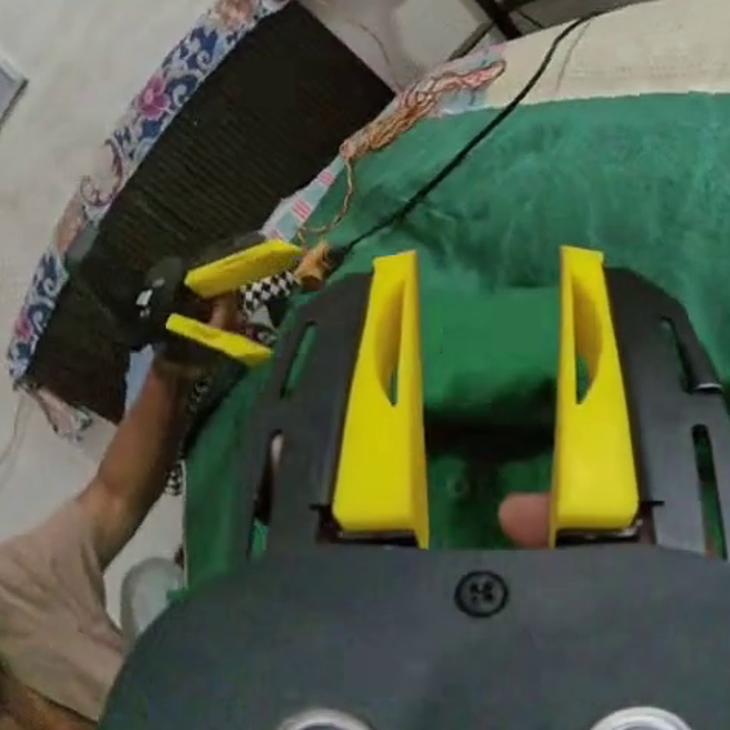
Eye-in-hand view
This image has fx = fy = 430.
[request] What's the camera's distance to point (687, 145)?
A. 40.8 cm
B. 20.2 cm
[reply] B. 20.2 cm
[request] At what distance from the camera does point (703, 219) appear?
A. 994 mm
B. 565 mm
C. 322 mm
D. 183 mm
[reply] D. 183 mm
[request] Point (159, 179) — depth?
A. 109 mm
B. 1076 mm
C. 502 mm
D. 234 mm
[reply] B. 1076 mm
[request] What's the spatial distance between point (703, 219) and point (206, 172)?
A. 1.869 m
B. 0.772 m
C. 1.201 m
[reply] C. 1.201 m
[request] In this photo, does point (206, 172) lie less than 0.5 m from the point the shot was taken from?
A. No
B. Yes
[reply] A. No
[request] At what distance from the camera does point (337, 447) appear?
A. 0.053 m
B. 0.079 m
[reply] B. 0.079 m
